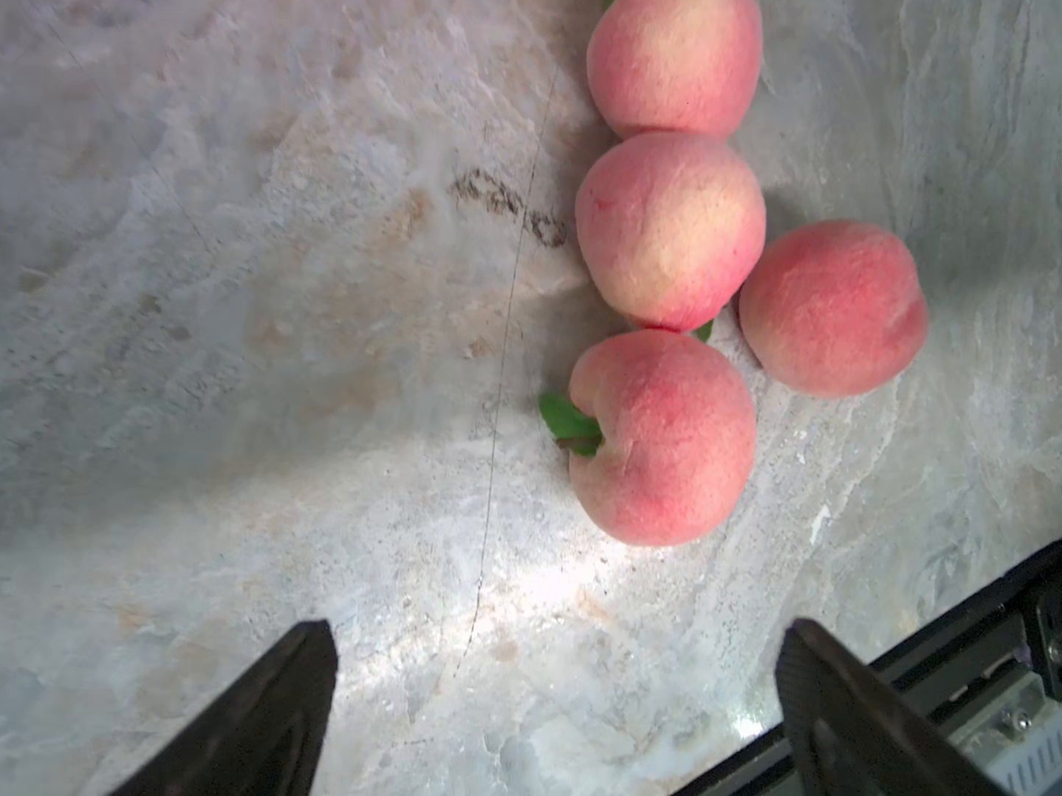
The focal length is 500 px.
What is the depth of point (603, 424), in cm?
18.4
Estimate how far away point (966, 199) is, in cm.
33.0
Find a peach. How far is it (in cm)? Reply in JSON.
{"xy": [671, 213], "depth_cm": 18.0}
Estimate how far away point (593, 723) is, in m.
0.230
